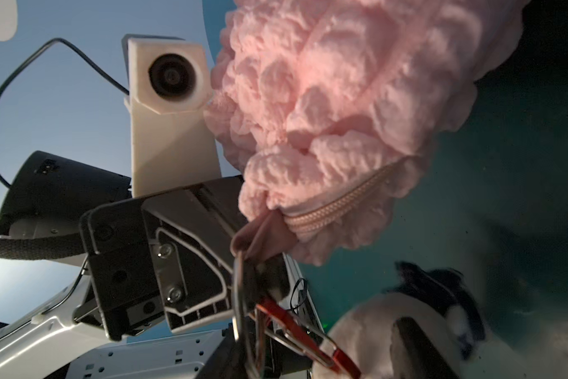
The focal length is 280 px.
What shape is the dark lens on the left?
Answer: The lens is round.
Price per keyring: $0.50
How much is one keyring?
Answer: One keyring costs $0.50.
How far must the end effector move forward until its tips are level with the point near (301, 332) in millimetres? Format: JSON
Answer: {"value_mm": 13}
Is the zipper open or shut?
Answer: It looks shut.
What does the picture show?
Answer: A puffy pink fabric item with a zipper is close to the camera, beside robot hardware and some metal and red items.
